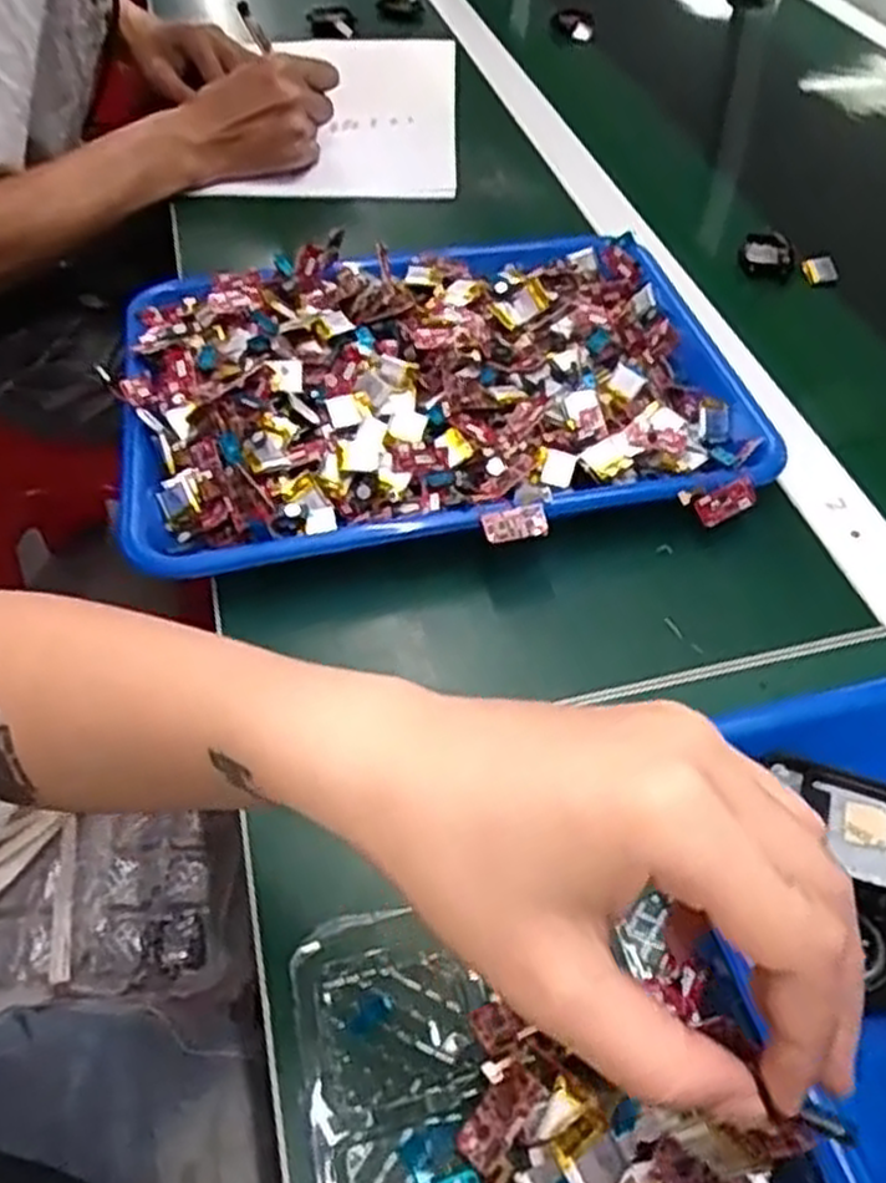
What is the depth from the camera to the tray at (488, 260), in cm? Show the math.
Opposite edges: (115, 536), (774, 428)
Physical span across the line of sight ≈ 36.9 cm
Apparent span = √((774 - 115)² + (536 - 428)²) = 668 px
Focal length ≈ 960 px
Depth = focal length · physical span / apparent span = 960 · 36.9 / 668 = 53.0 cm
